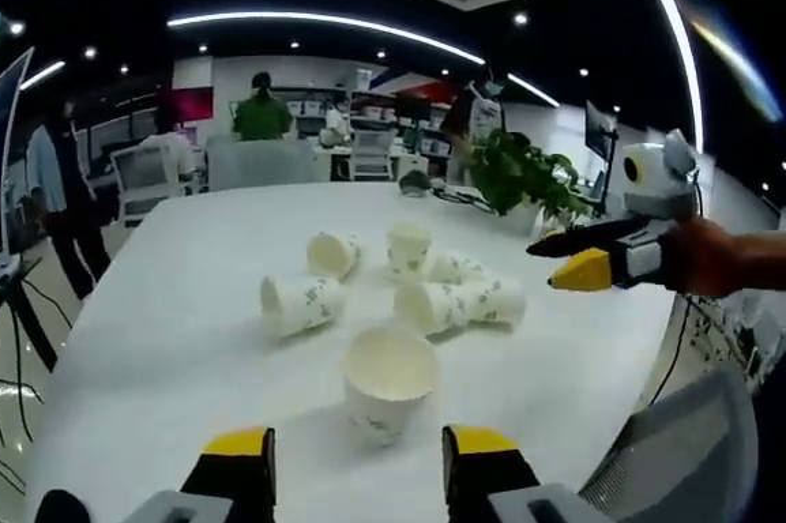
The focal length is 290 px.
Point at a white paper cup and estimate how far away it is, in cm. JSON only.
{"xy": [297, 303], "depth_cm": 30.2}
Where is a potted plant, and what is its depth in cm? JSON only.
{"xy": [523, 180], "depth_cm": 66.1}
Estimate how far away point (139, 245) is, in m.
0.538
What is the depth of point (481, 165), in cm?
75.6
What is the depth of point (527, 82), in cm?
359.2
